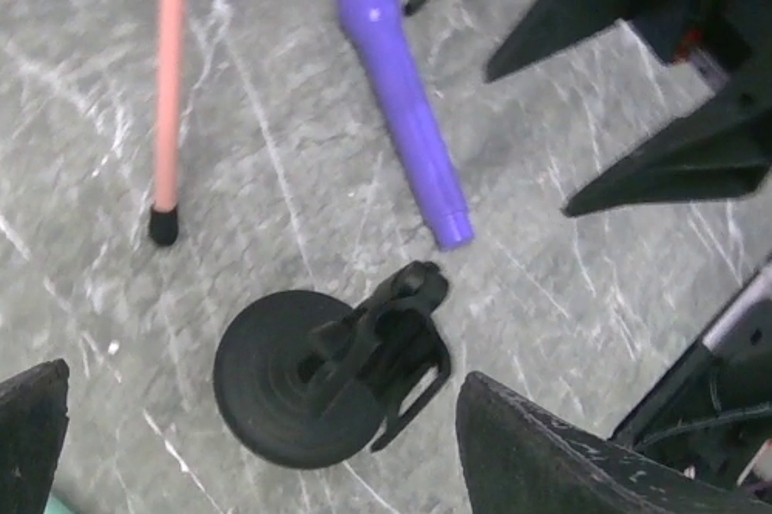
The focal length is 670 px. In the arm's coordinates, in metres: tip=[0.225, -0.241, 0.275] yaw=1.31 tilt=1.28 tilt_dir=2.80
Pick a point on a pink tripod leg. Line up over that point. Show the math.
Pink tripod leg: at (165, 226)
Spot straight below the gripper: (158, 494)
Error right in the image ~ -0.010 m
Error up in the image ~ 0.163 m
Image right, in the arm's axes = (cos(yaw), sin(yaw)) = (cos(1.31), sin(1.31)) = (0.258, 0.966)
Image up, in the arm's axes = (-sin(yaw), cos(yaw)) = (-0.966, 0.258)
Move = error right * image right + error up * image up = -0.010 * (0.258, 0.966) + 0.163 * (-0.966, 0.258) = (-0.160, 0.032) m
Target = tip + move = (0.225, -0.241) + (-0.160, 0.032) = (0.065, -0.209) m
Length of the move = sqrt((-0.160)**2 + 0.032**2) = 0.163 m
Lined up to begin with (within 0.02 m)? 0.163 >= 0.02, so no
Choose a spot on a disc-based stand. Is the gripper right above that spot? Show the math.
Disc-based stand: at (369, 357)
Spot straight below the gripper: (158, 494)
Error right in the image ~ 0.062 m
Error up in the image ~ 0.037 m
Image right, in the arm's axes = (cos(yaw), sin(yaw)) = (cos(1.31), sin(1.31)) = (0.258, 0.966)
Image up, in the arm's axes = (-sin(yaw), cos(yaw)) = (-0.966, 0.258)
Move = error right * image right + error up * image up = 0.062 * (0.258, 0.966) + 0.037 * (-0.966, 0.258) = (-0.020, 0.069) m
Target = tip + move = (0.225, -0.241) + (-0.020, 0.069) = (0.205, -0.172) m
Length of the move = sqrt((-0.020)**2 + 0.069**2) = 0.072 m
Lined up (within 0.02 m)? 0.072 >= 0.02, so no
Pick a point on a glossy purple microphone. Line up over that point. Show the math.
Glossy purple microphone: at (369, 10)
Spot straight below the gripper: (158, 494)
Error right in the image ~ 0.124 m
Error up in the image ~ 0.351 m
Image right, in the arm's axes = (cos(yaw), sin(yaw)) = (cos(1.31), sin(1.31)) = (0.258, 0.966)
Image up, in the arm's axes = (-sin(yaw), cos(yaw)) = (-0.966, 0.258)
Move = error right * image right + error up * image up = 0.124 * (0.258, 0.966) + 0.351 * (-0.966, 0.258) = (-0.307, 0.210) m
Target = tip + move = (0.225, -0.241) + (-0.307, 0.210) = (-0.082, -0.031) m
Length of the move = sqrt((-0.307)**2 + 0.210**2) = 0.372 m
Lined up to begin with (within 0.02 m)? 0.372 >= 0.02, so no
